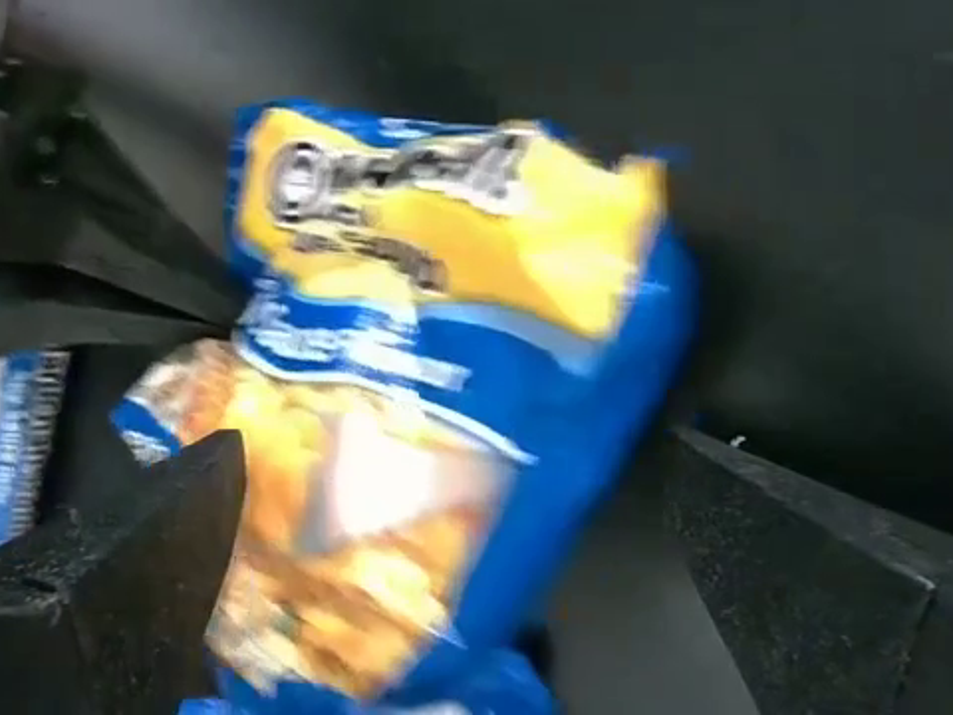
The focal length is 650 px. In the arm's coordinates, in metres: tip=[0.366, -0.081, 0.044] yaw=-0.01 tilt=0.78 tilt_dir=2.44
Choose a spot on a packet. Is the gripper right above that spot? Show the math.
Packet: at (437, 374)
Where the gripper would land: (486, 462)
Error right in the picture ≈ -0.009 m
Error up in the picture ≈ 0.015 m
Picture right, in the arm's axes = (cos(yaw), sin(yaw)) = (cos(-0.01), sin(-0.01)) = (1.000, -0.010)
Picture up, in the arm's axes = (-sin(yaw), cos(yaw)) = (0.010, 1.000)
Move = error right × picture right + error up × picture up = -0.009 × (1.000, -0.010) + 0.015 × (0.010, 1.000) = (-0.009, 0.015) m
Target = tip + move = (0.366, -0.081) + (-0.009, 0.015) = (0.357, -0.066) m
Distance to move = √((-0.009)² + 0.015²) = 0.017 m
Lined up (within 0.02 m)? 0.017 < 0.02, so yes
